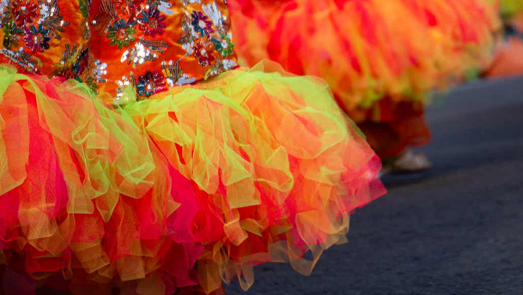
delta depth the tulle skirt at column 371, row 33 vs the spot at column 253, row 200?
=> 105 centimeters.
Estimate the camera's range to the spot at column 364, row 186.
=> 274 centimeters.
Please report the distance between the lens and the spot at column 121, row 66.
=> 273 centimeters.
